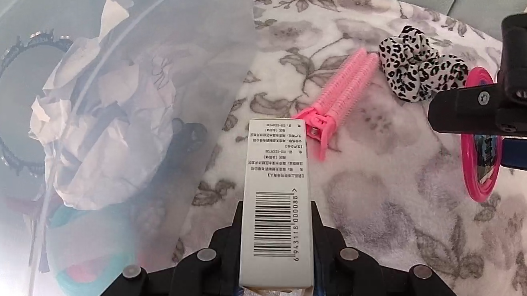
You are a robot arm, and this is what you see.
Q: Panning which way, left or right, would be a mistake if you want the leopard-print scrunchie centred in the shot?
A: Left
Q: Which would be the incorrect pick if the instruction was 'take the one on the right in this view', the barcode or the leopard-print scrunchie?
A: The barcode
